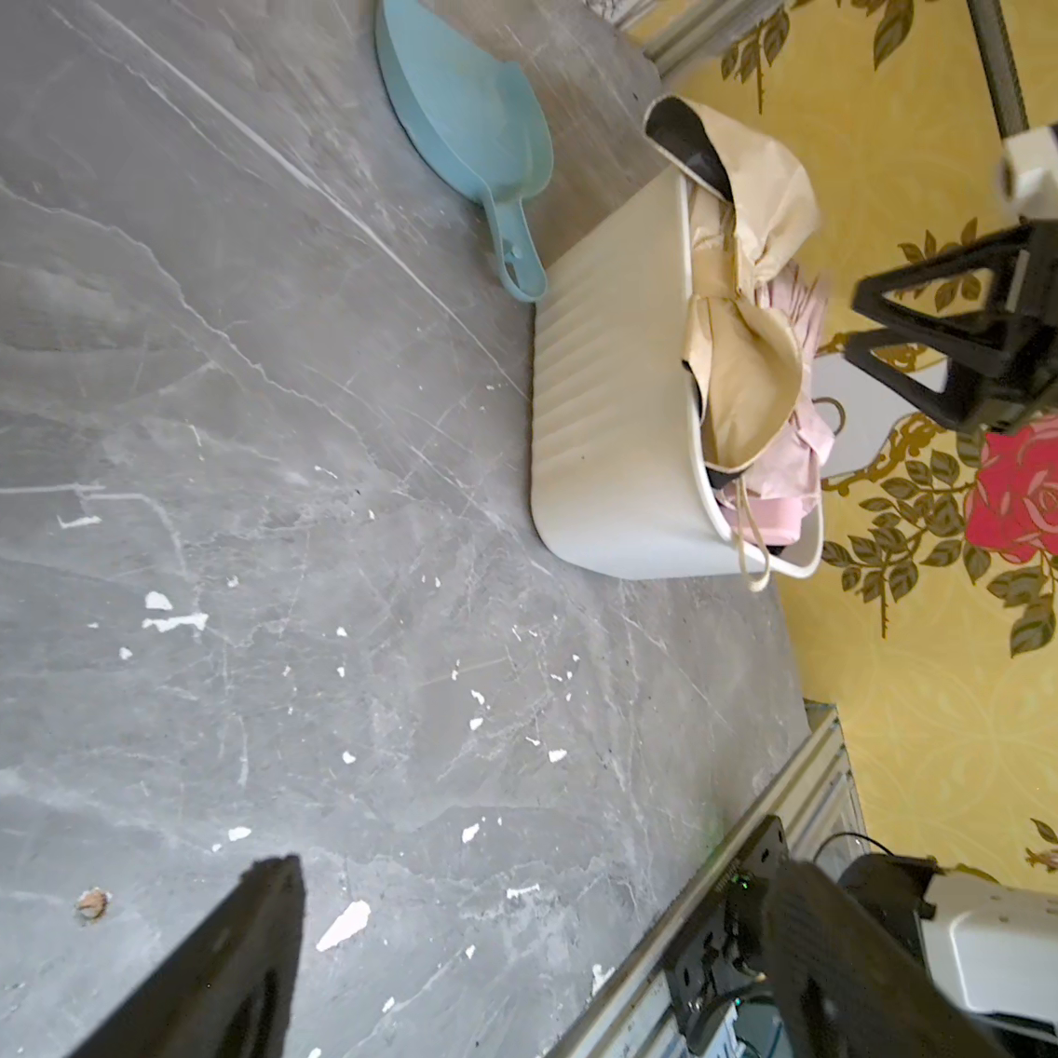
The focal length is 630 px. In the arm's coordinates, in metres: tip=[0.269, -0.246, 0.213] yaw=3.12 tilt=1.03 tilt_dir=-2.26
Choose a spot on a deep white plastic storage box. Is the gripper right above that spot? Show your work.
Deep white plastic storage box: at (625, 506)
Going straight down, the gripper lands at: (133, 796)
Offset right in the picture ≈ 0.200 m
Offset up in the picture ≈ 0.133 m
Picture right, in the arm's axes = (cos(yaw), sin(yaw)) = (cos(3.12), sin(3.12)) = (-1.000, 0.022)
Picture up, in the arm's axes = (-sin(yaw), cos(yaw)) = (-0.022, -1.000)
Move = offset right · picture right + offset up · picture up = 0.200 · (-1.000, 0.022) + 0.133 · (-0.022, -1.000) = (-0.203, -0.129) m
Goal = tip + move = (0.269, -0.246) + (-0.203, -0.129) = (0.066, -0.375) m
Distance to move = √((-0.203)² + (-0.129)²) = 0.241 m
Lined up (within 0.02 m)? 0.241 ≥ 0.02, so no
